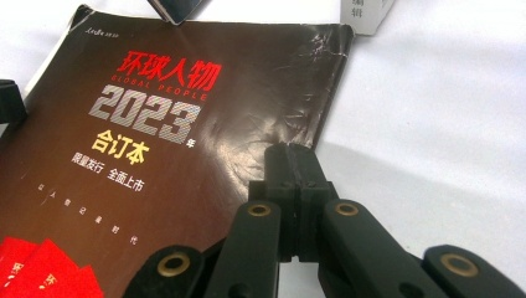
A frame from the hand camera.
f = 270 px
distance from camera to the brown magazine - 15cm
